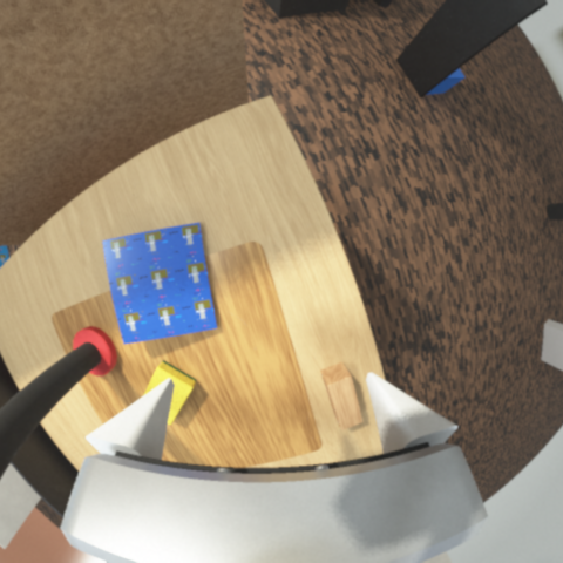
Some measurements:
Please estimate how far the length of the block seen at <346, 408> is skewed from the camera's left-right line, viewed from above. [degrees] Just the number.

70

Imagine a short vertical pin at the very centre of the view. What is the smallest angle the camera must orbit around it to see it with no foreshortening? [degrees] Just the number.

80

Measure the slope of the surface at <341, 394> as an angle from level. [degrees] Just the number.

0

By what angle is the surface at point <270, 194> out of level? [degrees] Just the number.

0

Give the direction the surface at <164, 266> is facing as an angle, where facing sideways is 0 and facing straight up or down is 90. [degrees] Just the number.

77

